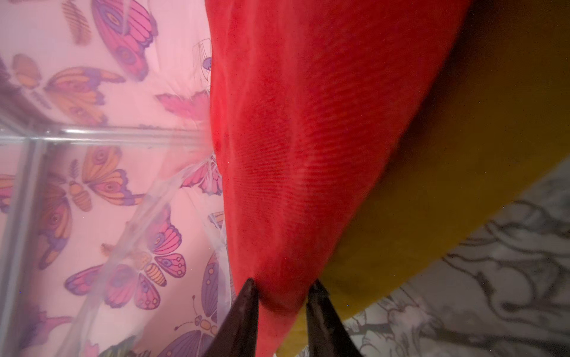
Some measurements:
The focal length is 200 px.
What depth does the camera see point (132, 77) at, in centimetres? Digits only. 33.6
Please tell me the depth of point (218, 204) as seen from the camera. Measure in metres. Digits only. 0.511
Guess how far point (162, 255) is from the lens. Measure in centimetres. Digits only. 43.8
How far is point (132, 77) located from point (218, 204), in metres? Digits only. 0.297
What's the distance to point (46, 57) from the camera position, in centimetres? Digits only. 28.7
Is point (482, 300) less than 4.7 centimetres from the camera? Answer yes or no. no
